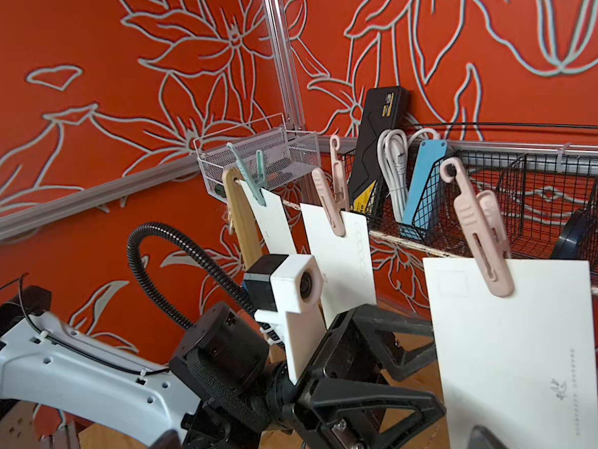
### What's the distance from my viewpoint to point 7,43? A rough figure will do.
approx. 64 cm

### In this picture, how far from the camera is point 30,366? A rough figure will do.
approx. 34 cm

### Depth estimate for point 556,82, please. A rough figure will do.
approx. 46 cm

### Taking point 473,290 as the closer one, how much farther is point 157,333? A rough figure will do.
approx. 67 cm

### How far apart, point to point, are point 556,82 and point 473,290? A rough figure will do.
approx. 42 cm

